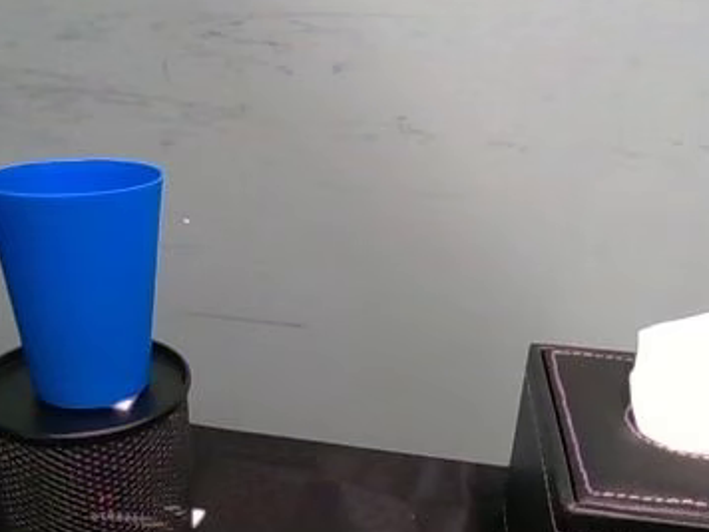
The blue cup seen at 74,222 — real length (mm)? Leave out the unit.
93
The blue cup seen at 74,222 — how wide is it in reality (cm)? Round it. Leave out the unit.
5
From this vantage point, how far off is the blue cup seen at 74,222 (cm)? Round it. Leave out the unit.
25
